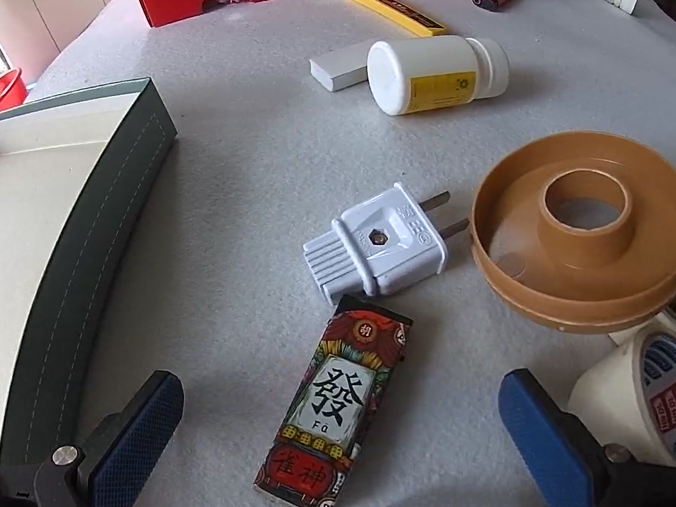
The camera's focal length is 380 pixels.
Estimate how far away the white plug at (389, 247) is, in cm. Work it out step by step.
True size ~ 3.1 cm
Edge pixels: (364, 201), (409, 285)
Apparent size = sqrt((409 - 364)**2 + (285 - 201)**2) = 95 px
Depth = focal length * true size / apparent size = 380 * 3.1 / 95 = 12.4 cm
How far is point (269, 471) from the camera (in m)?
0.093
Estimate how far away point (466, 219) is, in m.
0.129
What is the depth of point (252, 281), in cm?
13.1
